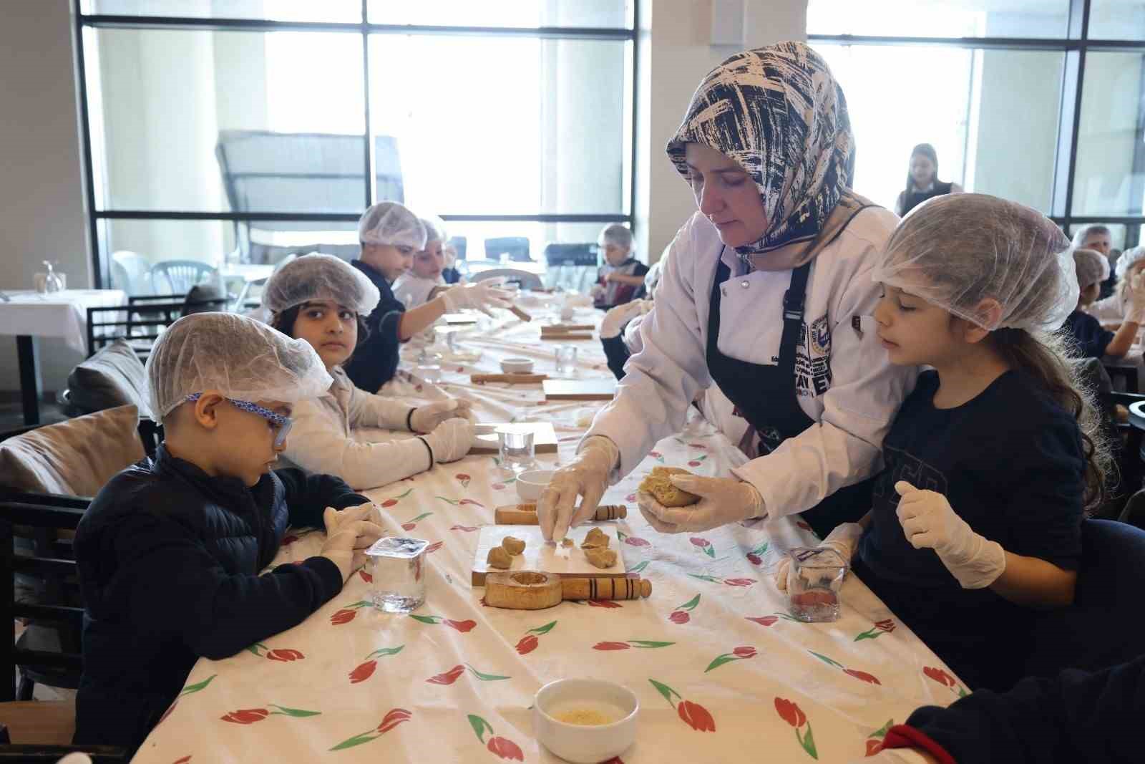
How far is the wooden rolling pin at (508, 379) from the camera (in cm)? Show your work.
Edge pixels: (470, 378), (546, 378)
Actual size ~ 25.1 cm
Size in the image = 546 - 470 = 76 px
Focal length ~ 890 px
Distance = focal length * actual size / size in the image = 890 * 25.1 / 76 = 293.9 cm
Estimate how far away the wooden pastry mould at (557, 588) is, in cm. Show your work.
Edge pixels: (483, 590), (652, 590)
Actual size ~ 23.9 cm
Size in the image = 652 - 483 = 169 px
Distance = focal length * actual size / size in the image = 890 * 23.9 / 169 = 125.9 cm
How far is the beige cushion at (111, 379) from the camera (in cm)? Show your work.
Edge pixels: (63, 395), (148, 395)
Actual size ~ 22.4 cm
Size in the image = 148 - 63 = 85 px
Distance = focal length * actual size / size in the image = 890 * 22.4 / 85 = 234.5 cm
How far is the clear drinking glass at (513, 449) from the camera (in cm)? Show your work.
Edge pixels: (515, 423), (515, 474)
Actual size ~ 10.9 cm
Size in the image = 474 - 423 = 51 px
Distance = focal length * actual size / size in the image = 890 * 10.9 / 51 = 190.2 cm
